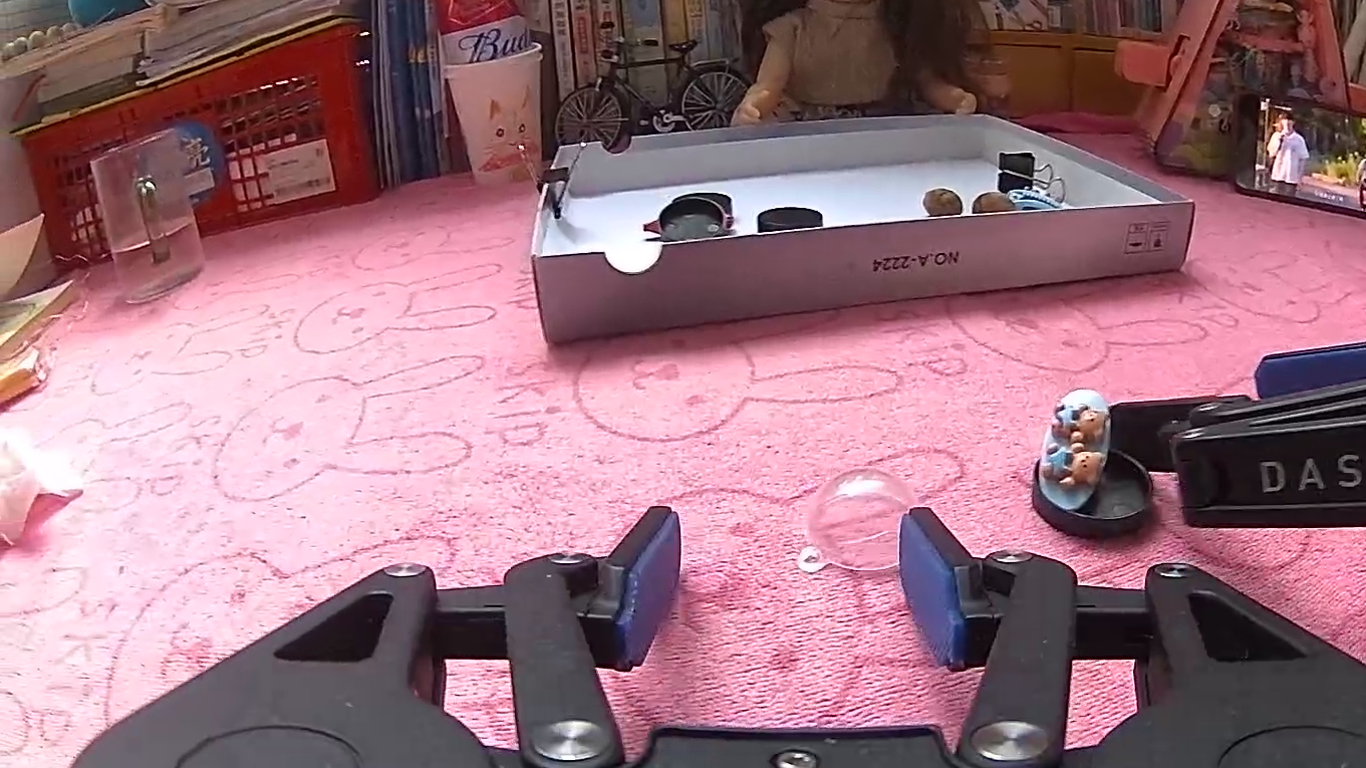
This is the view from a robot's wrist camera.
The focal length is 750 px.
<question>How far does the camera sit from the curly-haired doll?</question>
<answer>0.523 m</answer>
<question>What's the physical length of the small blue figurine at (1081,428)?</question>
<answer>0.031 m</answer>
<question>Given the small blue figurine at (1081,428) and the pink cloth, return the one farther from the camera.</question>
<answer>The pink cloth</answer>
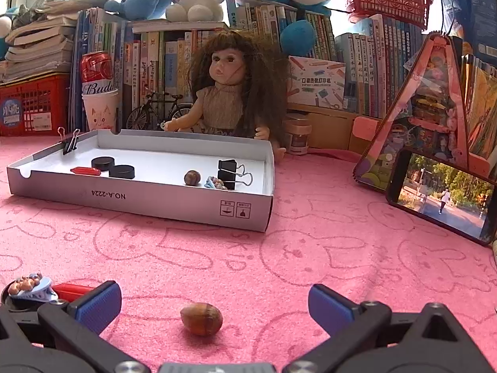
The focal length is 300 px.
<question>How far does the camera sit from the black binder clip at (228,170)?</question>
<answer>0.339 m</answer>
<question>Given the brown nut at (202,319) and the phone, return the one farther from the camera.</question>
<answer>The phone</answer>
